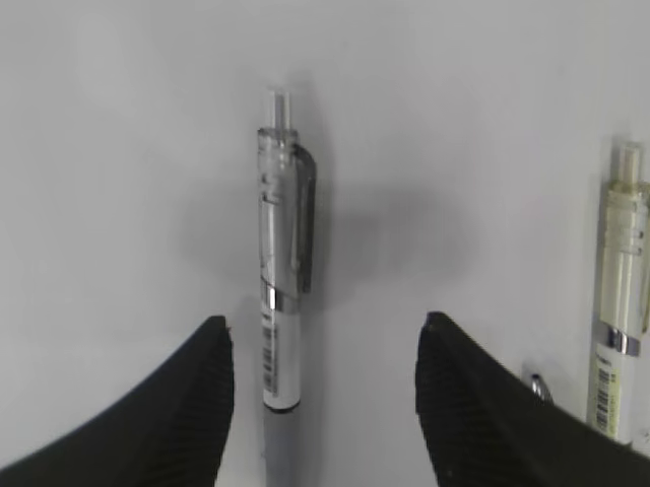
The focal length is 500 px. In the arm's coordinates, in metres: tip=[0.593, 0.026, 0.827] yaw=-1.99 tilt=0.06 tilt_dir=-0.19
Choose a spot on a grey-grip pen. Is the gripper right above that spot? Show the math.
Grey-grip pen: at (280, 294)
Where the gripper would land: (321, 269)
Gap right in the picture ≈ -0.013 m
Gap up in the picture ≈ -0.003 m
Picture right, in the arm's axes = (cos(yaw), sin(yaw)) = (cos(-1.99), sin(-1.99)) = (-0.407, -0.913)
Picture up, in the arm's axes = (-sin(yaw), cos(yaw)) = (0.913, -0.407)
Move = gap right * picture right + gap up * picture up = -0.013 * (-0.407, -0.913) + (-0.003) * (0.913, -0.407) = (0.003, 0.013) m
Goal = tip + move = (0.593, 0.026) + (0.003, 0.013) = (0.596, 0.039) m
Length of the move = sqrt(0.003^2 + 0.013^2) = 0.013 m
Lined up (within 0.02 m)? 0.013 < 0.02, so yes
